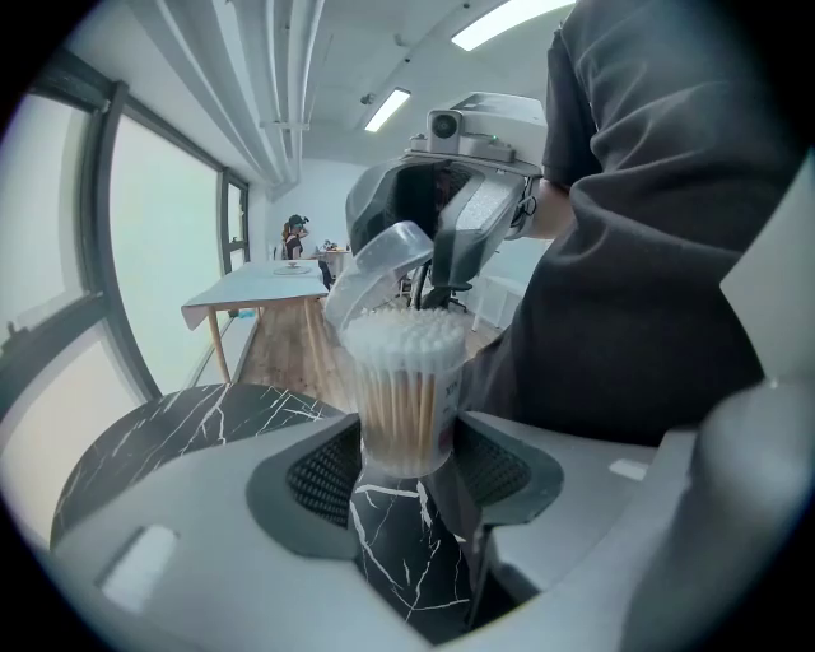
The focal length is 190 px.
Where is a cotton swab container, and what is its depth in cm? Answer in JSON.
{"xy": [409, 354], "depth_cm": 6.3}
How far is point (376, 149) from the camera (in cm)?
322.9
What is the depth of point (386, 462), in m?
0.08
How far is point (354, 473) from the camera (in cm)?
7.7
